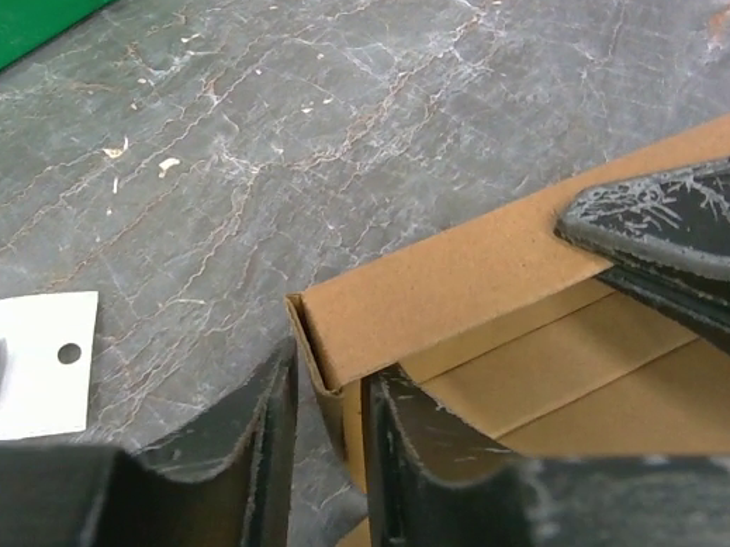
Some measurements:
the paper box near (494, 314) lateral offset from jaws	Right 3.4 centimetres.
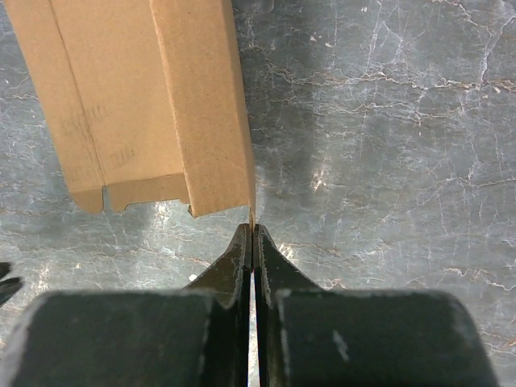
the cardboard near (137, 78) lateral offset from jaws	Left 7.2 centimetres.
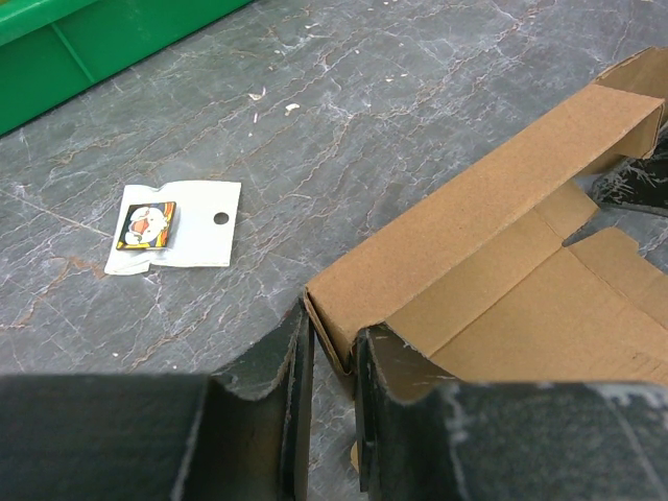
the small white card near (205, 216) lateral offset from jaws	Left 6.7 centimetres.
